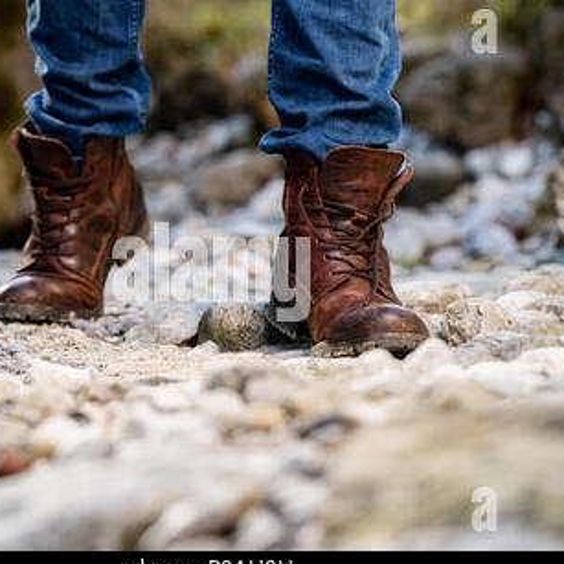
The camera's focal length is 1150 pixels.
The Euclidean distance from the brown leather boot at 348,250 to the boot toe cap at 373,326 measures 9 cm.
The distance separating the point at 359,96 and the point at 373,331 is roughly 22 cm.
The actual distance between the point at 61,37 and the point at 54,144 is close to 11 cm.
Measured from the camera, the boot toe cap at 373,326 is 105 cm away.
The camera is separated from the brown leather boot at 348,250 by 110 cm.
